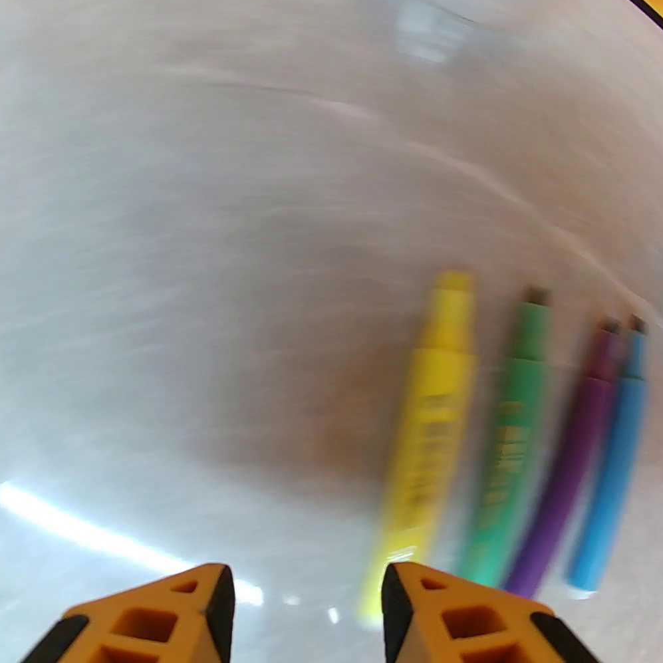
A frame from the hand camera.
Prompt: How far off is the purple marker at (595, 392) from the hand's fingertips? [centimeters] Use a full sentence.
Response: Distance from the claw tips to the purple marker at (595, 392) is estimated at 12.3 cm.

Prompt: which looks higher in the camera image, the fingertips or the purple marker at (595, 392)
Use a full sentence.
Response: In the camera image, the purple marker at (595, 392) appears higher than the fingertips.

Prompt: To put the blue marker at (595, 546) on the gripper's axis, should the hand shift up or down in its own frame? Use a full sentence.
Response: In the end effector's frame, pointing straight at the blue marker at (595, 546) requires the gripper to move down.

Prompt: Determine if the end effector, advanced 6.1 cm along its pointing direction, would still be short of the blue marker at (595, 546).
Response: No.

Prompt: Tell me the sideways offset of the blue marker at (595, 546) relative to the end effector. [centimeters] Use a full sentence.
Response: Measured left/right from the fingertips, the blue marker at (595, 546) sits 12.0 cm right.

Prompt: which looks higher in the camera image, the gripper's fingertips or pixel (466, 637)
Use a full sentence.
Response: In the camera image, the gripper's fingertips appear higher than pixel (466, 637).

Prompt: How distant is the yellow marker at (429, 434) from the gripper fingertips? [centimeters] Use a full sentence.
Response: The yellow marker at (429, 434) is located 6.3 cm from the end effector's fingertips.

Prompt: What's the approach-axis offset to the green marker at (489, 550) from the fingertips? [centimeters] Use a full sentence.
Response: In the pointing direction, the distance still to close between the jaws and the green marker at (489, 550) is 2.7 cm.

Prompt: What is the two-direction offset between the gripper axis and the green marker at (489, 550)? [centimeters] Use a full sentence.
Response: In the tool frame, pointing the fingers straight at the green marker at (489, 550) calls for a shift of 6.5 cm right and 3.8 cm down.

